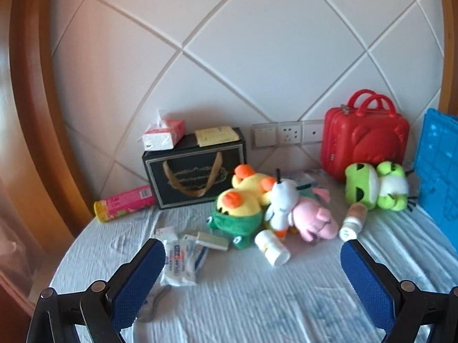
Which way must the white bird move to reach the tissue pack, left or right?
left
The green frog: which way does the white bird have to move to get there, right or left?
right
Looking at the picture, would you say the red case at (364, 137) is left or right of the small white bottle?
right
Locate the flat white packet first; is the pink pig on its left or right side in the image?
right
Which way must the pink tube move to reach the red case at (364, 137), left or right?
right
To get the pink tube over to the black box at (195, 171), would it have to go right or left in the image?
right
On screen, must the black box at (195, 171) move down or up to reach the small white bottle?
down
